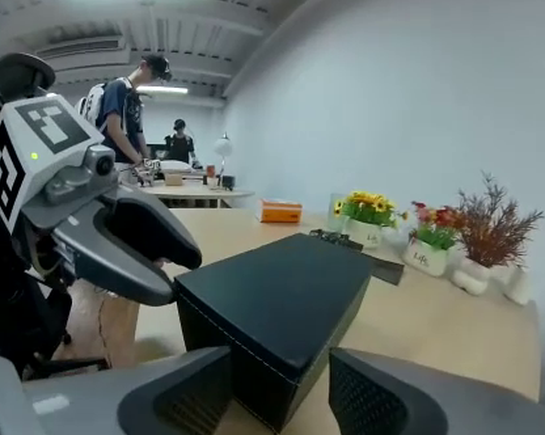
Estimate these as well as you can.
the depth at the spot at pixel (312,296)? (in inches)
4.6
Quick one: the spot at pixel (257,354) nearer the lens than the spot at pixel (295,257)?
Yes
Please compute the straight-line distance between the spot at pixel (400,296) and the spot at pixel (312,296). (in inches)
11.9
